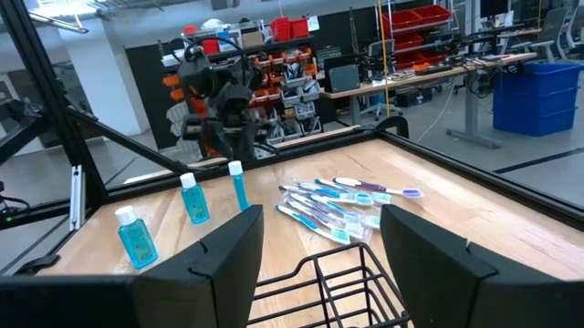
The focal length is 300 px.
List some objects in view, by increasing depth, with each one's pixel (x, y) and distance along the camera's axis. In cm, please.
- wooden desk: [489, 219], 38.1 cm
- toothbrush: [338, 236], 39.7 cm
- blue mouthwash bottle: [133, 233], 41.7 cm
- toothbrush: [411, 193], 46.0 cm
- blue mouthwash bottle: [192, 195], 50.9 cm
- red plastic bin: [280, 27], 221.3 cm
- red plastic bin: [299, 28], 221.7 cm
- blue plastic bin: [535, 78], 258.3 cm
- blue plastic bin: [543, 125], 270.3 cm
- office chair: [554, 22], 400.8 cm
- red plastic bin: [405, 61], 463.5 cm
- red plastic bin: [410, 40], 473.6 cm
- red plastic bin: [402, 19], 473.8 cm
- red plastic bin: [436, 13], 476.9 cm

